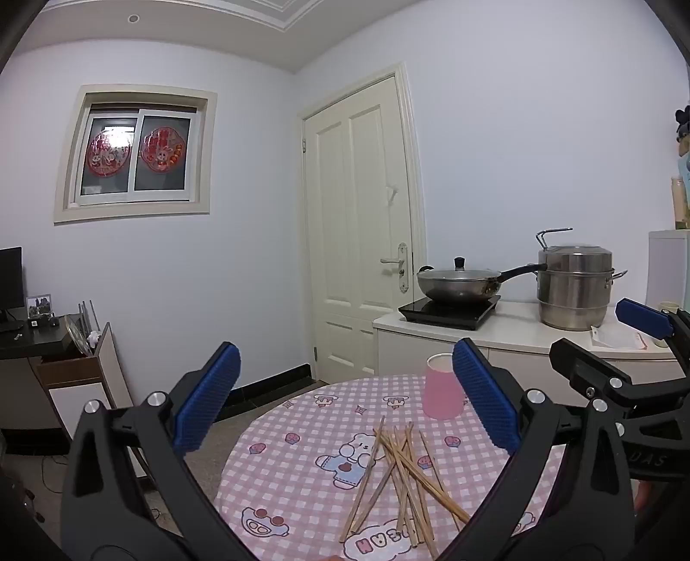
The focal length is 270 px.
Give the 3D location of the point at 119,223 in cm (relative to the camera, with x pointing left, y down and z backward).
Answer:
(126.1, -23.6, -106.3)

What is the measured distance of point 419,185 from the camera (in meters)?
1.233

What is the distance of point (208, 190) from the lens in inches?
57.02

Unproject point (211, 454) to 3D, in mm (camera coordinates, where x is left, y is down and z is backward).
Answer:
(730, 1011, -1035)

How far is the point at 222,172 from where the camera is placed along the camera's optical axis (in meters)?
1.507

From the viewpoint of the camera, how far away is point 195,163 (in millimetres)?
1428

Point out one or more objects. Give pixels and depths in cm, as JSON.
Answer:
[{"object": "round worktop", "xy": [302, 483], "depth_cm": 28.2}, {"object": "chopsticks", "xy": [399, 473], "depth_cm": 29.7}]

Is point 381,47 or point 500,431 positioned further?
point 381,47

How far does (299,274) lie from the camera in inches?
76.64

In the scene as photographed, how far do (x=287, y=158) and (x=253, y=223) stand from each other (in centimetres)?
57.9

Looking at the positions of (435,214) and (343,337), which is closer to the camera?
(435,214)

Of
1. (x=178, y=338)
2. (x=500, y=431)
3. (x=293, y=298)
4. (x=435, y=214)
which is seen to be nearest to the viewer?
(x=500, y=431)

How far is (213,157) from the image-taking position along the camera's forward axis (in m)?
1.450

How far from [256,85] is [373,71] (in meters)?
0.908

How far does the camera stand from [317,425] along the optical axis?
1.424 feet

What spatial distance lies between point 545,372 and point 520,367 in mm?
72

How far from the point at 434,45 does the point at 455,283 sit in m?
1.286

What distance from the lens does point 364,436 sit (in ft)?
1.298
